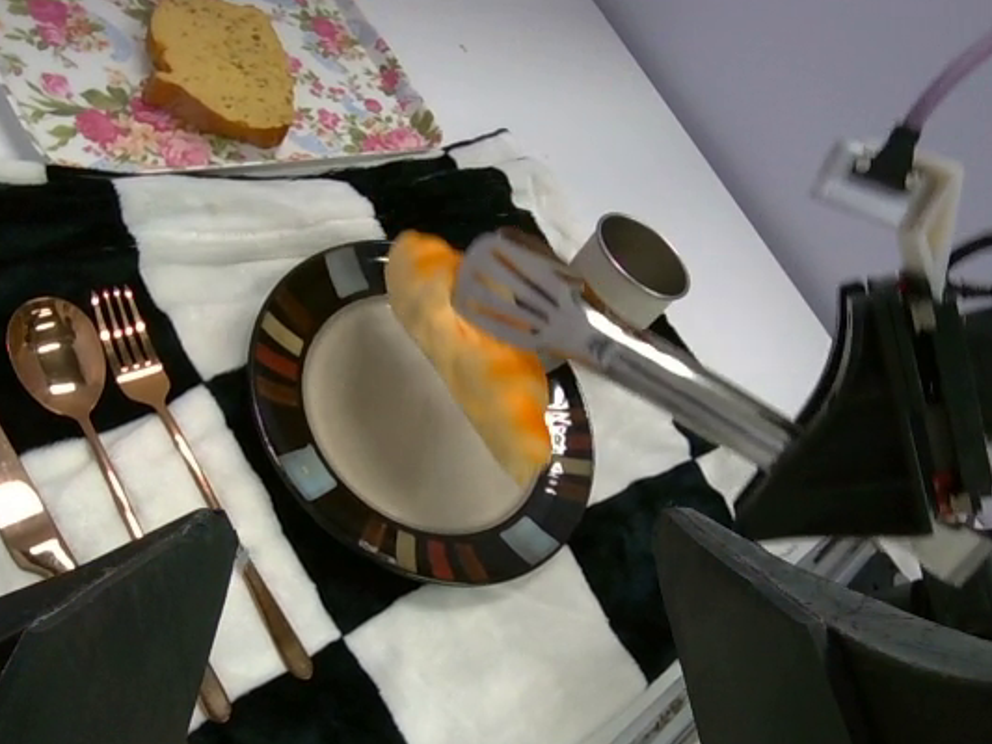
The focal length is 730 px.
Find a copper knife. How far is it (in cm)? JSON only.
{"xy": [36, 544], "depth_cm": 29.7}
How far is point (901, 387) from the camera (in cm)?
27.7
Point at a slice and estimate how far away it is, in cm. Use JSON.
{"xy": [222, 79], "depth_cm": 45.5}
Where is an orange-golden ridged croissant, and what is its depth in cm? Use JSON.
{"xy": [494, 378], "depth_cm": 35.5}
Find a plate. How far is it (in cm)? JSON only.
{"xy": [371, 441], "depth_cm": 40.3}
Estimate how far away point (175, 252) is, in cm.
39.1
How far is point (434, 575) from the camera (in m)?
0.37
